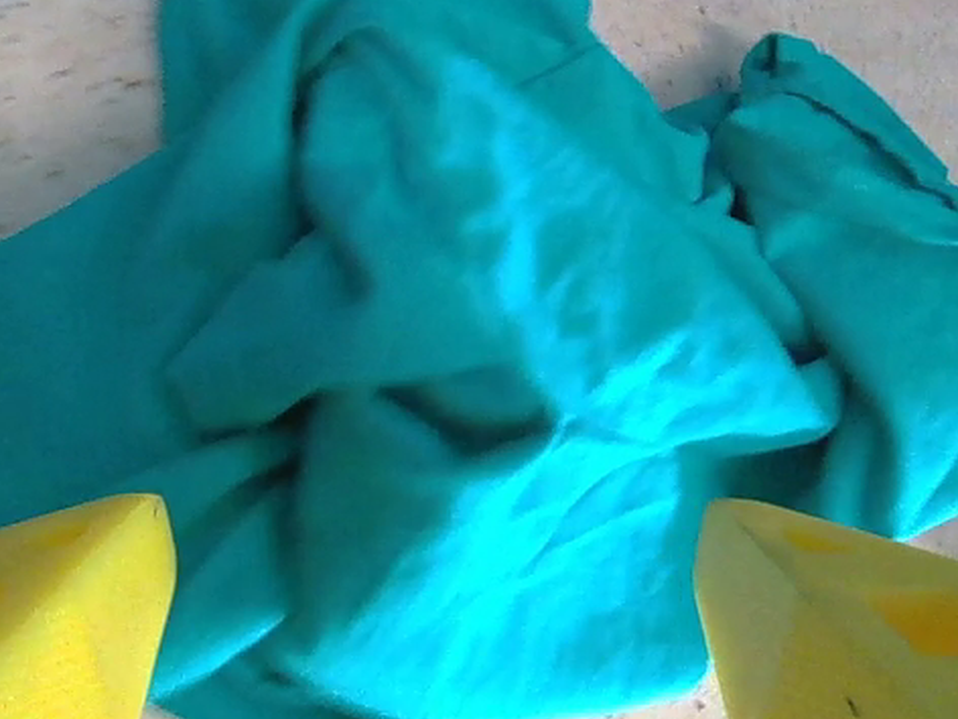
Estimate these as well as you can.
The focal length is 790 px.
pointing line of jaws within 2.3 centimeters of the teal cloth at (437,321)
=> yes
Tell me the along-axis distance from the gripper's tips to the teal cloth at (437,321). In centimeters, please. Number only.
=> 6.5
